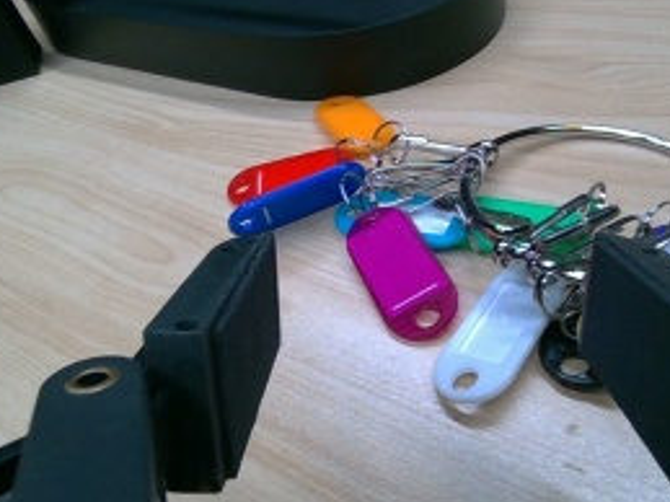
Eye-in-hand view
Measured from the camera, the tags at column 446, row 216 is 168mm away.
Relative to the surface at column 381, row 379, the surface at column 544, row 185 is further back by 37mm.
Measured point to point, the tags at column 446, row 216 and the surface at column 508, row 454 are 72mm apart.
